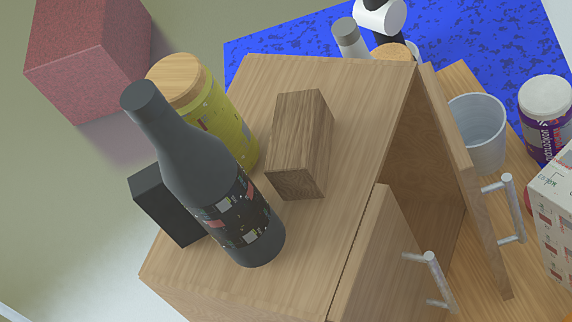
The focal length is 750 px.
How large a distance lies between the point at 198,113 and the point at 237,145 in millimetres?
70

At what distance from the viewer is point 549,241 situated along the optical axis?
83.1 centimetres

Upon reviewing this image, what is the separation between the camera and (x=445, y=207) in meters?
1.02

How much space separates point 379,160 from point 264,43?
0.66 metres

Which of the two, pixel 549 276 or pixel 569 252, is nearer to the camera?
pixel 569 252

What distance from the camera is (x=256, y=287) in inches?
27.76

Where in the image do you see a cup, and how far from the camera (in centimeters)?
[479,128], 104.6 centimeters

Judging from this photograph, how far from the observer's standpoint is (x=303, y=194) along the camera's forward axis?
73.2 centimetres

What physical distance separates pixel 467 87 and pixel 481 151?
18.6 cm

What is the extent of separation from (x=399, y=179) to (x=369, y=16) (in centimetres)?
24.2

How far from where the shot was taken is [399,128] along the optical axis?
89.7 centimetres

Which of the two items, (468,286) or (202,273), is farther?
(468,286)

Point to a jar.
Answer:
[545,115]

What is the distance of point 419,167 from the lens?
958 millimetres

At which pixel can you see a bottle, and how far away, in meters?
(206,179), 0.609 meters

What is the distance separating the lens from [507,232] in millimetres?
973

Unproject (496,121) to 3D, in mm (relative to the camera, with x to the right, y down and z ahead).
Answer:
(283, -53, 1013)

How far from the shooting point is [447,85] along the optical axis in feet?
3.74

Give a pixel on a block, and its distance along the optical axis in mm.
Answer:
(300, 145), 708 mm

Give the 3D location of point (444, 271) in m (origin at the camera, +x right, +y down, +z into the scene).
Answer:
(0.203, 0.142, 0.966)

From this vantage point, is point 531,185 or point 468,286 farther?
point 468,286
